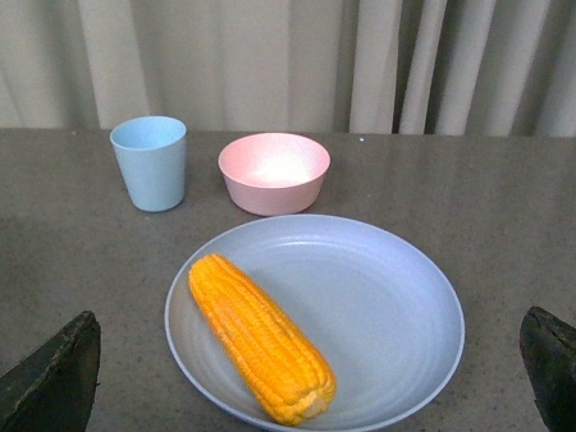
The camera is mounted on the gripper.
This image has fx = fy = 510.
For the spot at column 167, row 378 versus the spot at column 135, row 225, closer to the camera is the spot at column 167, row 378.
Looking at the spot at column 438, row 318 and the spot at column 489, row 76, the one further back is the spot at column 489, row 76.
The real-world distance between the spot at column 489, row 76 and the spot at column 287, row 281 is approximately 17 inches.
